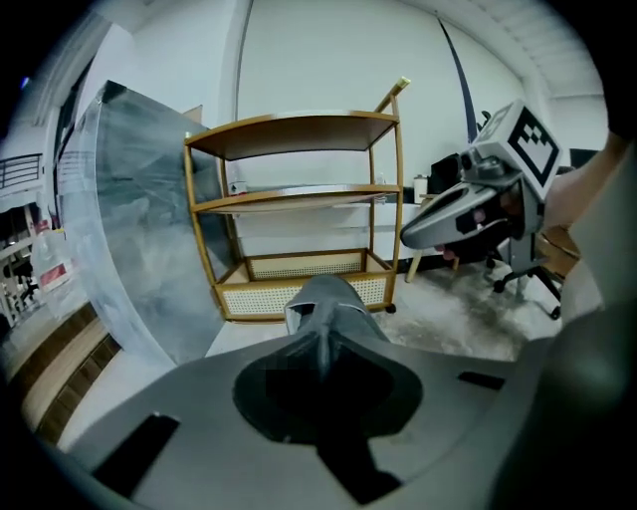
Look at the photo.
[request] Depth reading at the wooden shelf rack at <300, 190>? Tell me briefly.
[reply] Maybe 14.9 in.
